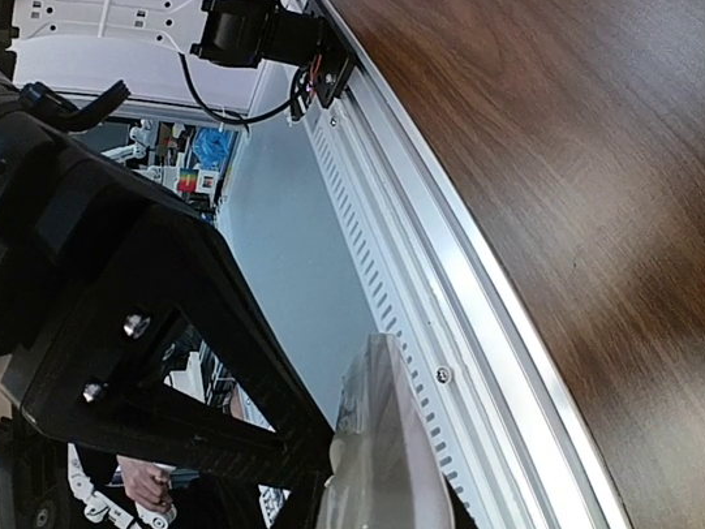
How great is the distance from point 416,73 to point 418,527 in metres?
0.320

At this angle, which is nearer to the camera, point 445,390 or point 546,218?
point 546,218

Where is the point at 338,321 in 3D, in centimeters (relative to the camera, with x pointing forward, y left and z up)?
(41.0, 1.3, -5.3)

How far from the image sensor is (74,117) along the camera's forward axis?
12.0 centimetres

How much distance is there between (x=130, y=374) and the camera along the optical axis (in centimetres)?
10.3

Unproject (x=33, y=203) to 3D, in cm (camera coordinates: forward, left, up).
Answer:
(6.8, 6.0, 1.1)

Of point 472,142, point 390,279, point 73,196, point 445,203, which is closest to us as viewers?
point 73,196

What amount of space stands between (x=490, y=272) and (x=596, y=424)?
0.106 metres

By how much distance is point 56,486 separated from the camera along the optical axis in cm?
12.0

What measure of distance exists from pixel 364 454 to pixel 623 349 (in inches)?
6.03

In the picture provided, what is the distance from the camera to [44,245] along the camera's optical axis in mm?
68

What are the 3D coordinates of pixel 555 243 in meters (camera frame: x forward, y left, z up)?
(0.208, -0.103, 0.011)

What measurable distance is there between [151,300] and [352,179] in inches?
12.53

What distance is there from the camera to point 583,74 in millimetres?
190

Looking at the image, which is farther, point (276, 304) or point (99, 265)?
point (276, 304)

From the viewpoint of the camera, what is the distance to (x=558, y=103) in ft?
0.672

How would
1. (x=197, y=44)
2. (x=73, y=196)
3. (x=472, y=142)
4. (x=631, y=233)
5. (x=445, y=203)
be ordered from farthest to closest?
1. (x=197, y=44)
2. (x=445, y=203)
3. (x=472, y=142)
4. (x=631, y=233)
5. (x=73, y=196)

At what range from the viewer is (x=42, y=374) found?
0.085m

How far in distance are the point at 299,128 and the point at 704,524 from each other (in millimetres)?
531

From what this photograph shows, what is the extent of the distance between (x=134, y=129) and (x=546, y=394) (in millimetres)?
1269

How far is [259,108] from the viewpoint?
67.7cm

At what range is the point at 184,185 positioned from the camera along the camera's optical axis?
35.88 inches

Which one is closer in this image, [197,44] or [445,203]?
[445,203]
